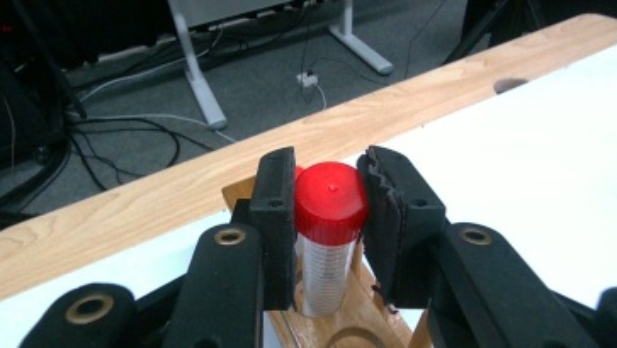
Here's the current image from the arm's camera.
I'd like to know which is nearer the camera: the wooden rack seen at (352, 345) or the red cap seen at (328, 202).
red cap
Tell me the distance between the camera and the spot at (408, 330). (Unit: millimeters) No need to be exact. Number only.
212
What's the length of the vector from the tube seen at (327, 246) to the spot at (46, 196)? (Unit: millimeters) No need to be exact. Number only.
1411
